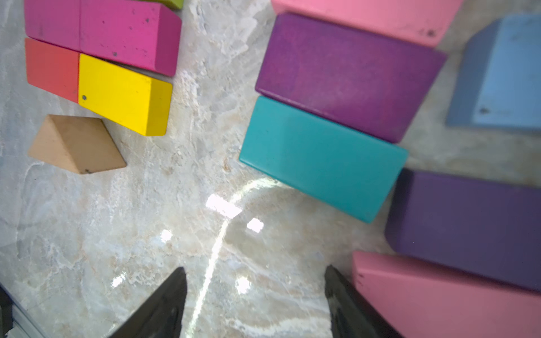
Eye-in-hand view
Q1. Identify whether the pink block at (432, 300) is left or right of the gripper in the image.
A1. right

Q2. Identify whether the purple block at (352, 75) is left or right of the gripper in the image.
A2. right

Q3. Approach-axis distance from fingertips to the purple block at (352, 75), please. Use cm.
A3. 1.5 cm

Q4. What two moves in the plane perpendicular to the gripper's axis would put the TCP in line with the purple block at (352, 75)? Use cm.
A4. right: 3.4 cm; up: 8.5 cm

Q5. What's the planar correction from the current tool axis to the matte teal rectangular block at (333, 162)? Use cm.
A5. right: 2.9 cm; up: 5.6 cm

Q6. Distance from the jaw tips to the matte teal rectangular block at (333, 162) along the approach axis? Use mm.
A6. 7 mm

